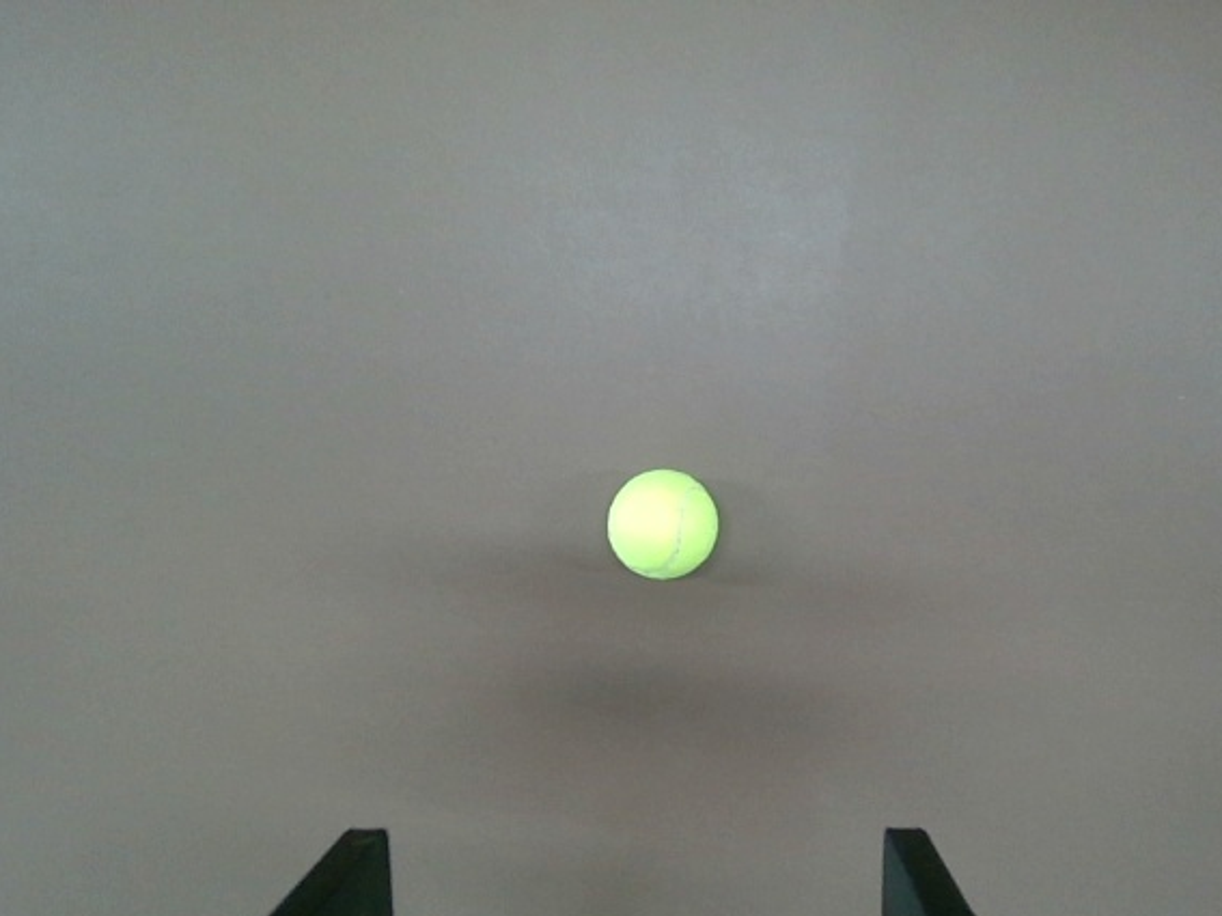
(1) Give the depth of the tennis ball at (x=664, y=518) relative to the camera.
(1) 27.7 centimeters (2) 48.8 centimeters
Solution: 2
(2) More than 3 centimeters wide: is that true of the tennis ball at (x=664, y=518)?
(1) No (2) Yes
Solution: 2
